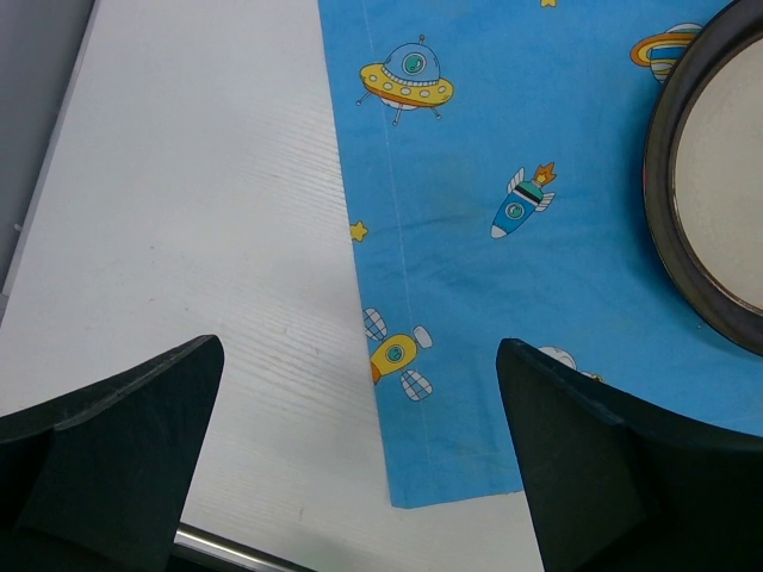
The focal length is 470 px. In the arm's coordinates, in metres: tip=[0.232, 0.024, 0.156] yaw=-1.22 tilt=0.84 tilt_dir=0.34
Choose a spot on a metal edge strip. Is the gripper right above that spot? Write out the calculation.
Metal edge strip: pixel (227, 551)
Going straight down, the gripper lands at: (366, 311)
Gap right in the picture ≈ -0.092 m
Gap up in the picture ≈ -0.162 m
Picture right, in the arm's axes = (cos(yaw), sin(yaw)) = (cos(-1.22), sin(-1.22)) = (0.344, -0.939)
Picture up, in the arm's axes = (-sin(yaw), cos(yaw)) = (0.939, 0.344)
Move = gap right × picture right + gap up × picture up = -0.092 × (0.344, -0.939) + (-0.162) × (0.939, 0.344) = (-0.184, 0.031) m
New position = tip + move = (0.232, 0.024) + (-0.184, 0.031) = (0.048, 0.055) m
Length of the move = √((-0.184)² + 0.031²) = 0.187 m
Lined up (within 0.02 m)? 0.187 ≥ 0.02, so no
